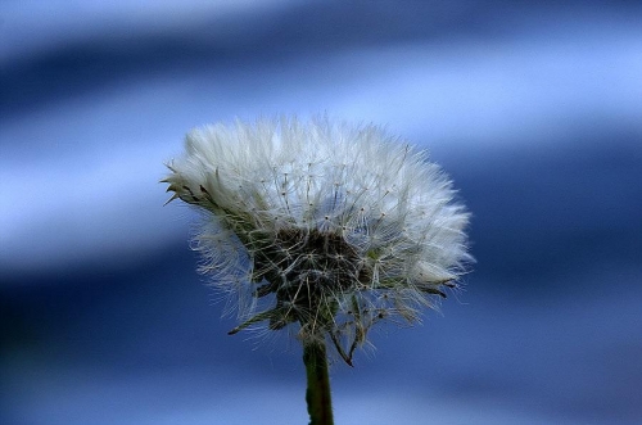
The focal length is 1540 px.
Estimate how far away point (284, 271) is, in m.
0.177
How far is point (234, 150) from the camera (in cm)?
18.3
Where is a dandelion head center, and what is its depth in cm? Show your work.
Pixel: (307, 268)
Opposite edges: (254, 268), (366, 271)
Span in the image = √((366 - 254)² + (271 - 268)²) = 112 px
Real span ≈ 1.3 cm
Depth = focal length × real span / span in the image = 1540 × 1.3 / 112 = 17.9 cm
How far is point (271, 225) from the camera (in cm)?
17.8
